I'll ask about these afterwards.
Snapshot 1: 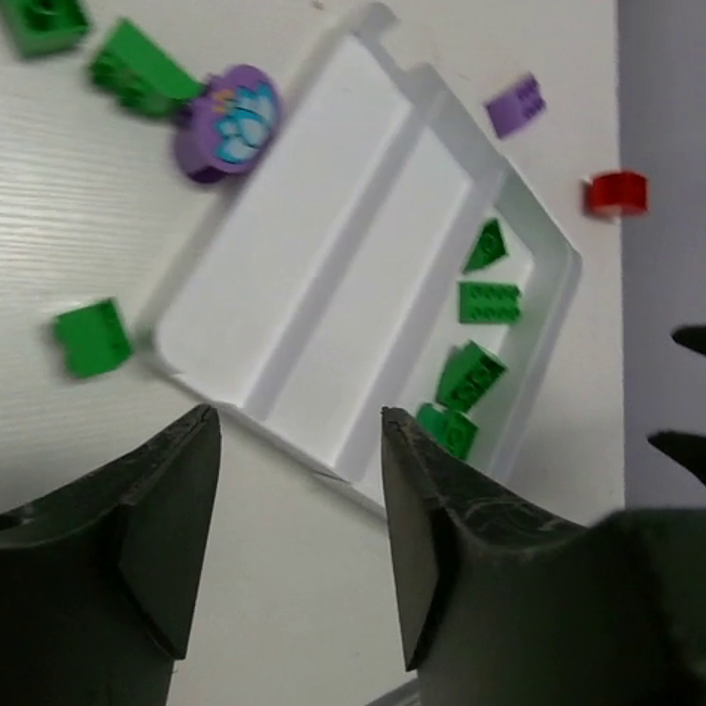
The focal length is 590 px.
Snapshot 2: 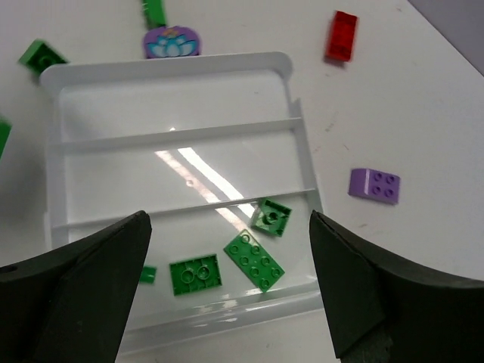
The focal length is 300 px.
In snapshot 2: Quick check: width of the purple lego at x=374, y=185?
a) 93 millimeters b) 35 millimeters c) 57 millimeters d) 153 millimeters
b)
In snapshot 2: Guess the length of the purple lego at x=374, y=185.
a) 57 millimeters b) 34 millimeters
a)
